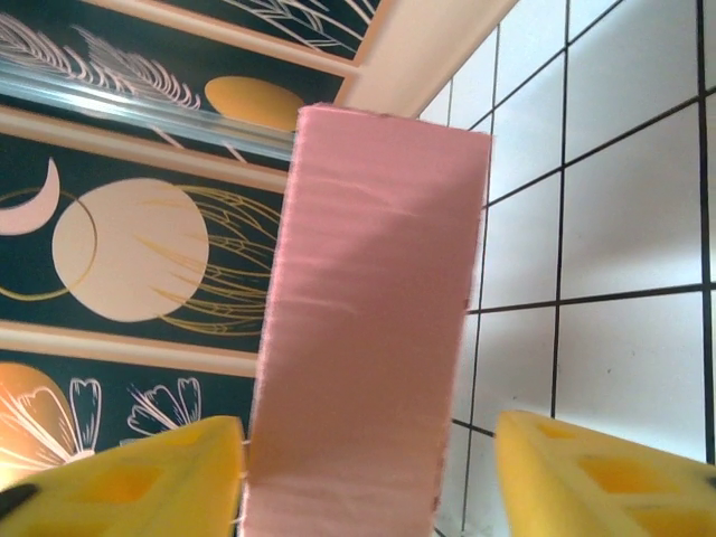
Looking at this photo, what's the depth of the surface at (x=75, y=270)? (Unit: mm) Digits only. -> 741
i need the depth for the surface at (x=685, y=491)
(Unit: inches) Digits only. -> 2.3
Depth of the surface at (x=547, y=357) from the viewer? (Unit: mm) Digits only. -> 303
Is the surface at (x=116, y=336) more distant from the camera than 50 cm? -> Yes
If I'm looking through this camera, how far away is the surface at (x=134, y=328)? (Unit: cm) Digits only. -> 75.3
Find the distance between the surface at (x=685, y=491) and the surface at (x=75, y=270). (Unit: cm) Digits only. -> 85.9
